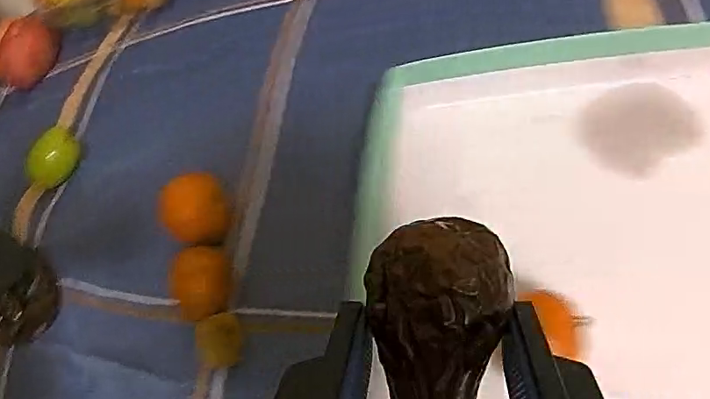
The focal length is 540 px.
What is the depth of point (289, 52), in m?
0.333
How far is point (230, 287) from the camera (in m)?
0.241
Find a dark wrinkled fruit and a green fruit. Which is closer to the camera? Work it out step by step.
Dark wrinkled fruit: pixel (441, 295), depth ≈ 10.4 cm
Green fruit: pixel (55, 152), depth ≈ 32.9 cm
Comparison: 10.4 < 32.9
Answer: dark wrinkled fruit
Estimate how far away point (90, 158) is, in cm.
34.8
